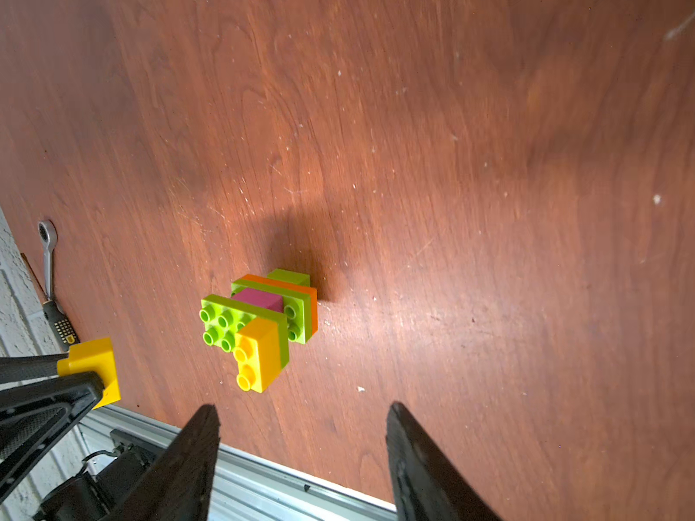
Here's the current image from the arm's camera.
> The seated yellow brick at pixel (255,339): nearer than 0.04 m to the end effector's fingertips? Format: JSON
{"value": false}
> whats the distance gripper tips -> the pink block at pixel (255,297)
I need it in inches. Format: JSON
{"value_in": 4.2}
